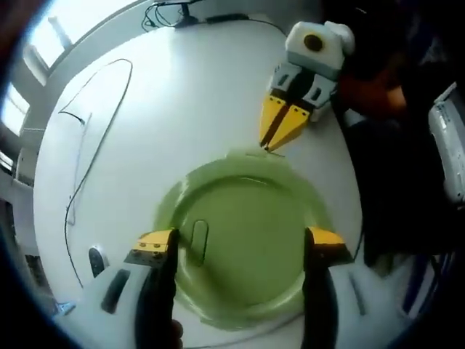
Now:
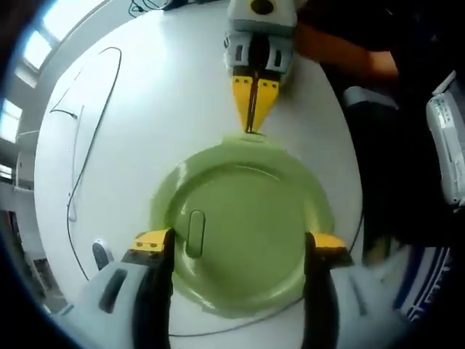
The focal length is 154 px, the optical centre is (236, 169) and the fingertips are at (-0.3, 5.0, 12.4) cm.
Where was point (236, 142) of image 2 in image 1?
[241, 155]
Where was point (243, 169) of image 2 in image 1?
[249, 181]
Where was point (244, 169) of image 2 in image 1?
[249, 182]
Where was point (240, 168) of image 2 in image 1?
[246, 180]
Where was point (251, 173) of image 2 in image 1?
[256, 185]
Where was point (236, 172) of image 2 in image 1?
[242, 184]
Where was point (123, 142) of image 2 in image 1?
[130, 152]
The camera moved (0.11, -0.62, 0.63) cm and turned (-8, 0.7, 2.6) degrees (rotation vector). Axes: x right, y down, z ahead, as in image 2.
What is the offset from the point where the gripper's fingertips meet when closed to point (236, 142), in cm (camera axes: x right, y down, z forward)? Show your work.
In image 1: (241, 155)
Lens distortion: small
Without the rotation = (241, 155) rotated by (8, -0.7, -2.6) degrees = (238, 133)
Parallax in y = 133 - 142 = -9 px, too small to triangulate
Depth by eye: about 13.0 cm
Right of the camera = (x - centre x) * depth / focal length = (236 - 236) * 13.0 / 154 = 0.0 cm
Down from the camera = (y - centre y) * depth / focal length = (142 - 169) * 13.0 / 154 = -2.3 cm
Offset = (right, down, depth) - fingertips = (0.0, -2.3, 13.0) - (-0.3, 5.0, 12.4) = (0.3, -7.3, 0.6) cm
Between the fingers? no
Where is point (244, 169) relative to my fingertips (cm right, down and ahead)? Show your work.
In image 1: (249, 182)
Lens distortion: small
Without the rotation = (249, 182) rotated by (8, -0.7, -2.6) degrees = (247, 160)
Parallax in y = 160 - 169 = -9 px, too small to triangulate
Depth by eye: about 13.0 cm
Right of the camera = (x - centre x) * depth / focal length = (244 - 236) * 13.0 / 154 = 0.7 cm
Down from the camera = (y - centre y) * depth / focal length = (169 - 169) * 13.0 / 154 = 0.0 cm
Offset = (right, down, depth) - fingertips = (0.7, 0.0, 13.0) - (-0.3, 5.0, 12.4) = (1.0, -5.0, 0.6) cm
Between the fingers? no
